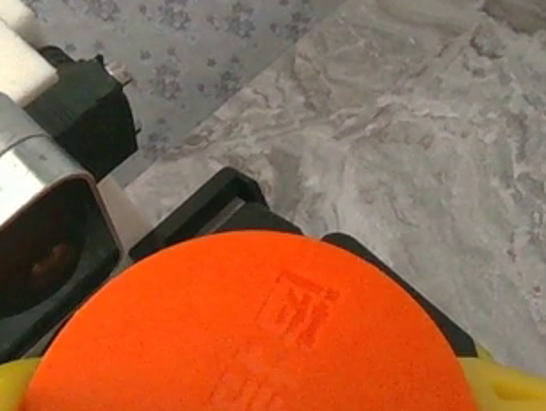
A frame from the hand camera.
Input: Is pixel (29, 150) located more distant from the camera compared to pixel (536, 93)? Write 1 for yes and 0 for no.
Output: 0
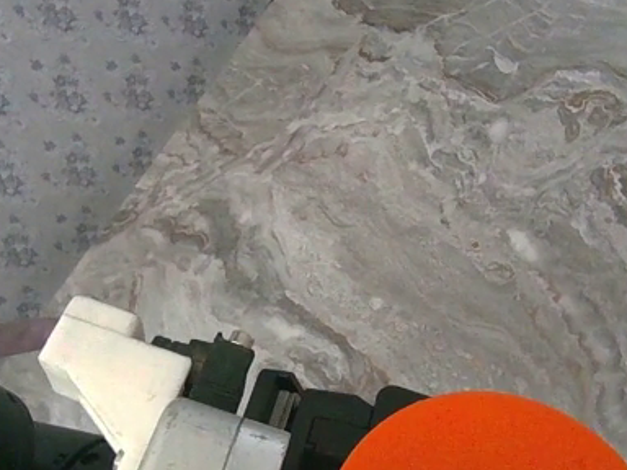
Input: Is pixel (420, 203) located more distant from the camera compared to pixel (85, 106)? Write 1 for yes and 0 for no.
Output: 0
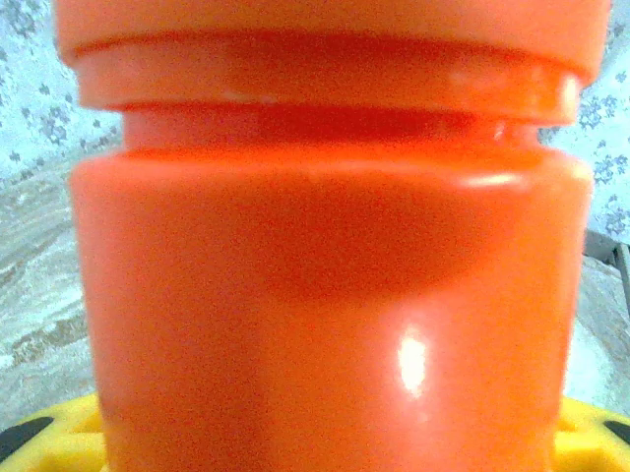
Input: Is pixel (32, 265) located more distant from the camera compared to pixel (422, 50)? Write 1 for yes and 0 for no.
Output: 1
